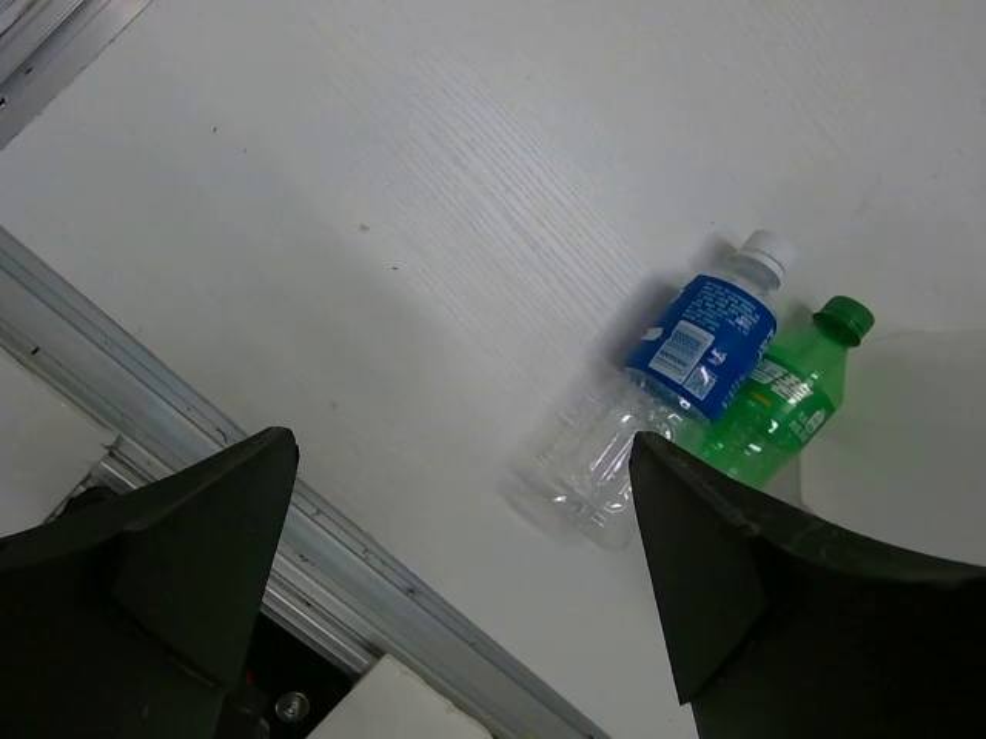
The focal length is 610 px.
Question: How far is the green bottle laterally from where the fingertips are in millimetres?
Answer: 183 to the right

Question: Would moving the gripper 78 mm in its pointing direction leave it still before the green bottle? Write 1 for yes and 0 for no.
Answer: 1

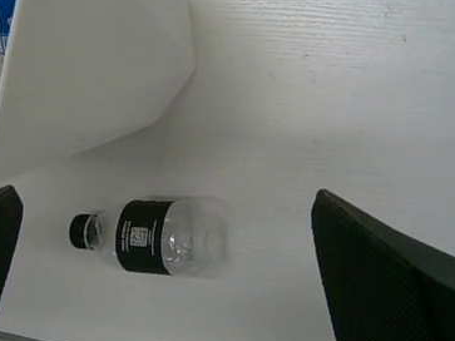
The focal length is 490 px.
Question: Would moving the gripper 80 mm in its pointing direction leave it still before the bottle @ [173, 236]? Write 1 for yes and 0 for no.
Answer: 1

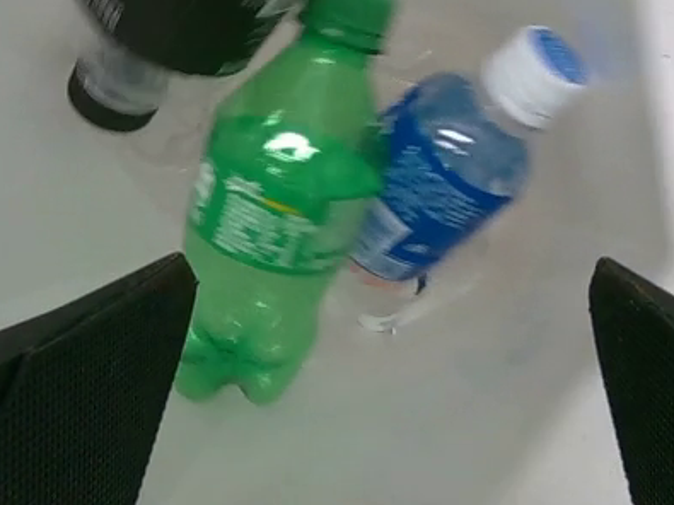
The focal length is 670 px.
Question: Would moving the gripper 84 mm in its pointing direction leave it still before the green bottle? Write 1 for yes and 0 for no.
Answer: 0

